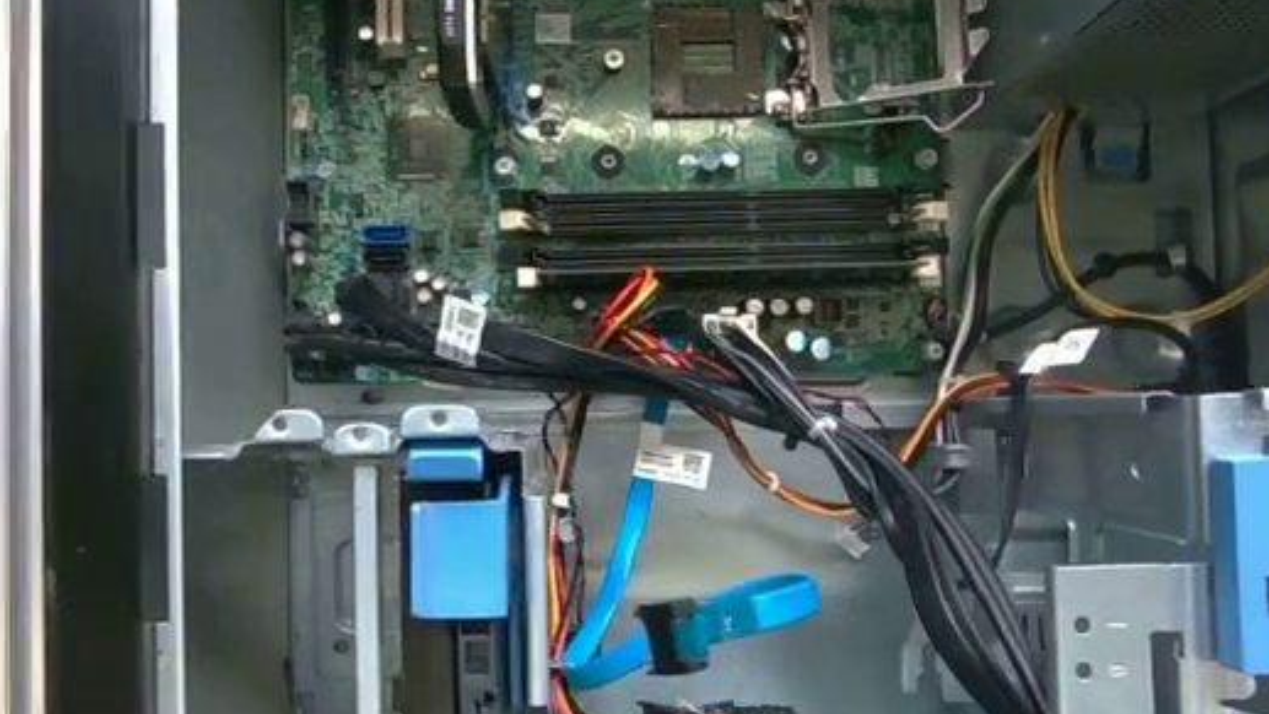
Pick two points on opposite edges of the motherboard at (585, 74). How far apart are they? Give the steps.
Real size: about 24.2 cm
Edges: (290, 71), (960, 79)
Apparent size = sqrt((960 - 290)^2 + (79 - 71)^2) = 670 px
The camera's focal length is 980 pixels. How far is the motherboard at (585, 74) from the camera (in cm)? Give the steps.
Depth = focal length * real size / apparent size = 980 * 24.2 / 670 = 35.4 cm
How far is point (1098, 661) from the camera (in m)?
0.21
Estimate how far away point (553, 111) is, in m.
0.36
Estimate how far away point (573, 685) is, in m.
0.28
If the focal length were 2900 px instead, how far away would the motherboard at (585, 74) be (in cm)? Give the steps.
Depth = focal length * real size / apparent size = 2900 * 24.2 / 670 = 104.7 cm
